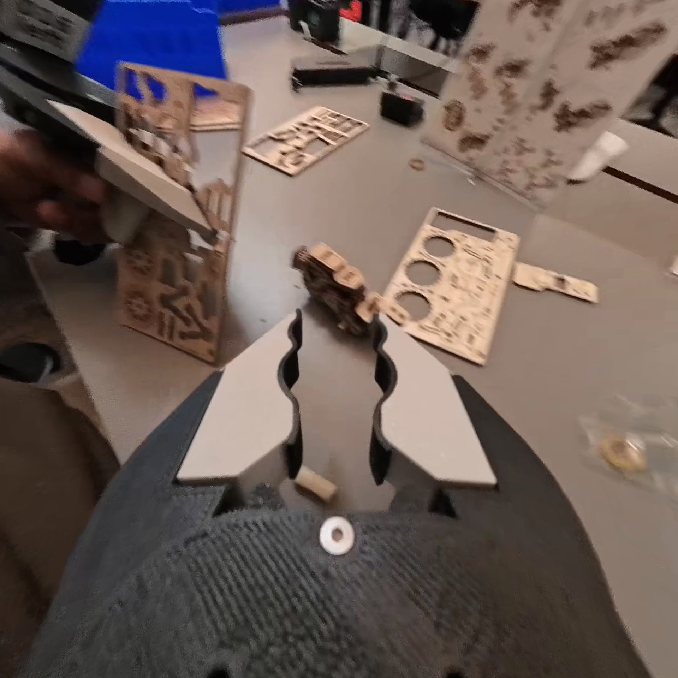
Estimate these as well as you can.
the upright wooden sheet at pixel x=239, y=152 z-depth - 16 cm.
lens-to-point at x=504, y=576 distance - 5 cm.
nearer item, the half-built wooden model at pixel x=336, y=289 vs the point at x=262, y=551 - The point at x=262, y=551.
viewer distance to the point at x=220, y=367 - 21 cm.
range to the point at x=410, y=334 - 22 cm.
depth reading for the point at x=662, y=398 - 20 cm.
